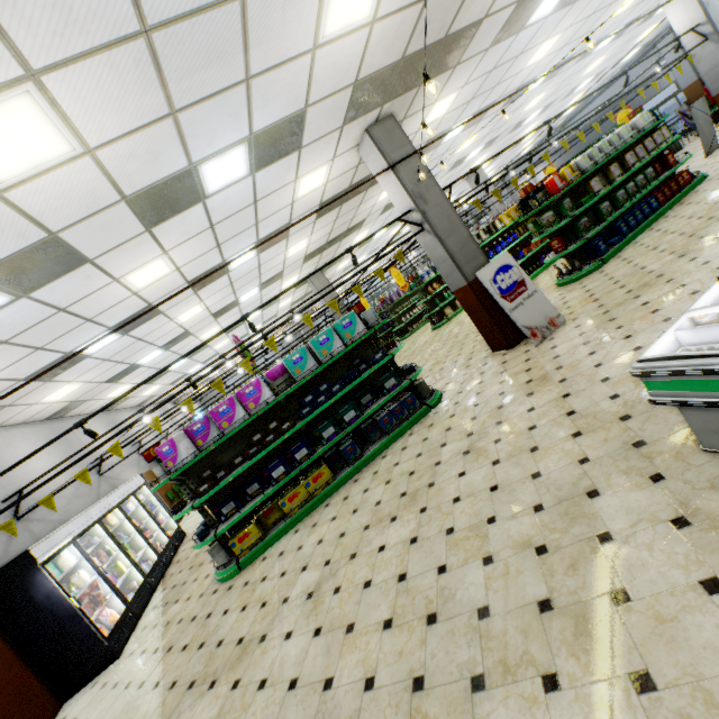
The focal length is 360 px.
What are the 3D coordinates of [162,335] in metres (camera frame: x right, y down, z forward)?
(-5.42, -0.66, 9.88)

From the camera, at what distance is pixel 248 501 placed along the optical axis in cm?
624

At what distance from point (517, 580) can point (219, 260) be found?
25.0 ft

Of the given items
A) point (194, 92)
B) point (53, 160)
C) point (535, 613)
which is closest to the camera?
point (535, 613)

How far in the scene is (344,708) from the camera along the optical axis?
101 inches

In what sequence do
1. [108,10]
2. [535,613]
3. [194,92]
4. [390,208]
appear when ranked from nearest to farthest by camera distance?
[535,613] < [108,10] < [194,92] < [390,208]

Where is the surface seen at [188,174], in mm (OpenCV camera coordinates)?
(-2217, -2392, 4652)

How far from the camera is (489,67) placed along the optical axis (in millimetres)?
7781

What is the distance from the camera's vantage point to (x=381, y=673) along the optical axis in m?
2.63

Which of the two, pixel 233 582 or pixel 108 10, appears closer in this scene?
pixel 108 10

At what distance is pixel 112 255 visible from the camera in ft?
17.0

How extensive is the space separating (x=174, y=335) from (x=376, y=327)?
6937 millimetres

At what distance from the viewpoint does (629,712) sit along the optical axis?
1.66 m

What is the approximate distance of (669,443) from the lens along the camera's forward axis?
2.83 m

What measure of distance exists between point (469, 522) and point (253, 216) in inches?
250

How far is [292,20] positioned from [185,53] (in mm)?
1168

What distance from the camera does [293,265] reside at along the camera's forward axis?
1220cm

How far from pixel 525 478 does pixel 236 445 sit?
16.0 ft

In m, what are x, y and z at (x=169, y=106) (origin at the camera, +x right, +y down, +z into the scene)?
(-1.89, -2.51, 3.56)

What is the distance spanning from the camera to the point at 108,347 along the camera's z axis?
8195 millimetres

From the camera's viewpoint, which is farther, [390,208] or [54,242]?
[390,208]

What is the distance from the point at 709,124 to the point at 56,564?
66.9ft

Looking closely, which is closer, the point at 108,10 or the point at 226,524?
the point at 108,10
